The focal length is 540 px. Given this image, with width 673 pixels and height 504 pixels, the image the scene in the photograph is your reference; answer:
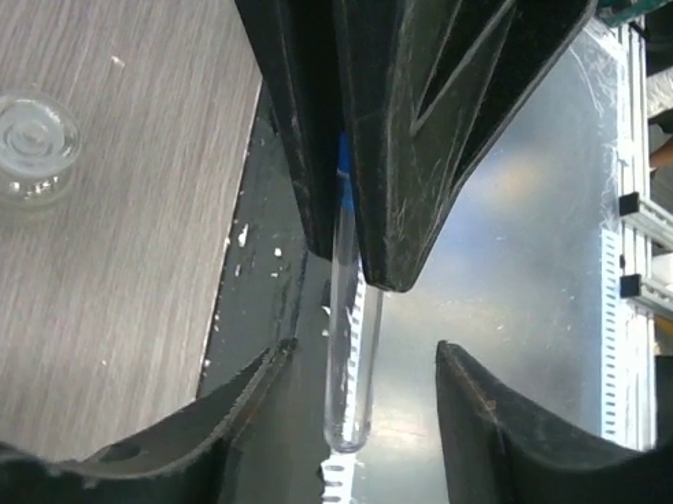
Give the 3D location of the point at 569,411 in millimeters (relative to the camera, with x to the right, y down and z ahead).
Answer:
(252, 172, 554)

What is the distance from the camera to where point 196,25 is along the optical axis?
1.329 ft

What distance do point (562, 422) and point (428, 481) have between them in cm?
38.5

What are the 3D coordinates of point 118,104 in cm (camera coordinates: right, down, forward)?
(-13.9, -9.4, 36.2)

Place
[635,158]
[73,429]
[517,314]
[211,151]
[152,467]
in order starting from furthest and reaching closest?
1. [635,158]
2. [517,314]
3. [211,151]
4. [73,429]
5. [152,467]

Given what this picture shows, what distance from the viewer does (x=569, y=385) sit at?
56.3 centimetres

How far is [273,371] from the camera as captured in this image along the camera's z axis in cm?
12.7

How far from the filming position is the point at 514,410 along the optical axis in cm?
8.9

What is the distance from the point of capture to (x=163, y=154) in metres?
0.371

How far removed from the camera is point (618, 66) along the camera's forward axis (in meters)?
0.783

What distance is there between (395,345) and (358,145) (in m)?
0.357

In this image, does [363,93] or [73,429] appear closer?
[363,93]

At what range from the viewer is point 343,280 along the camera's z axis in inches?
4.89

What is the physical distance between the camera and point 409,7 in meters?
0.087

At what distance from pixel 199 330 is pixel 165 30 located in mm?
210

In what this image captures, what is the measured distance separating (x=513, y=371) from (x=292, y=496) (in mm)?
261

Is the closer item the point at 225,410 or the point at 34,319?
the point at 225,410
